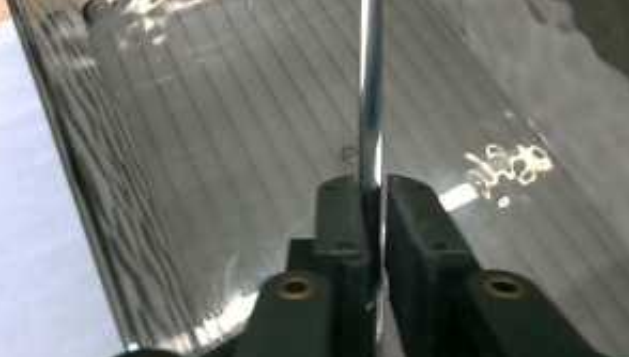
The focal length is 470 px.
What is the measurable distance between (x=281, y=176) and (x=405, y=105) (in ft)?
0.198

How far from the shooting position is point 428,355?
0.071 m

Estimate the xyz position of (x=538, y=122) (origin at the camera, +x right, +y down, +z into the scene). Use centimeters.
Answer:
(9.1, -2.2, 18.4)

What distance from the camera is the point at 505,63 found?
18.7 cm

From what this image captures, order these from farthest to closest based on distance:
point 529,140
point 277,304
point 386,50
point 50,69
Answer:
point 386,50 > point 529,140 > point 50,69 > point 277,304

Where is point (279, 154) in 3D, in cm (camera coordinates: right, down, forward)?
(-1.4, -0.9, 18.5)

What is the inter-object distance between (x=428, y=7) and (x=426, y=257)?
0.575 ft

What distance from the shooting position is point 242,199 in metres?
0.178

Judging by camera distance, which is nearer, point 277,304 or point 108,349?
point 277,304

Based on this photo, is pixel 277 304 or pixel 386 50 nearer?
pixel 277 304

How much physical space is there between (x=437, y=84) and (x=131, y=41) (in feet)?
0.449

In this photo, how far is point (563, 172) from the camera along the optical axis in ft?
0.588

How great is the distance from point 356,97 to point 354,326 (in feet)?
0.449

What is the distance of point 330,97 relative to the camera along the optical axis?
196 millimetres

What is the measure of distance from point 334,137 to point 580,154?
0.094m

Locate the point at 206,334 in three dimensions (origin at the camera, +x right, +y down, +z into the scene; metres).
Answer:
(-0.036, 0.053, 0.157)

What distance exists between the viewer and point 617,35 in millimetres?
136

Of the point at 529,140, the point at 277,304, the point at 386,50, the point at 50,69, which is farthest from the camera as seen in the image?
the point at 386,50

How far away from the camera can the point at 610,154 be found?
0.156 meters

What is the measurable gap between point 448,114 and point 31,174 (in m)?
0.169

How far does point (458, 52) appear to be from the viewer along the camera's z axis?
8.06 inches

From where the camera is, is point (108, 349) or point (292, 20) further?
point (292, 20)

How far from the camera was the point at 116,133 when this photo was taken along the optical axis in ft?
0.564
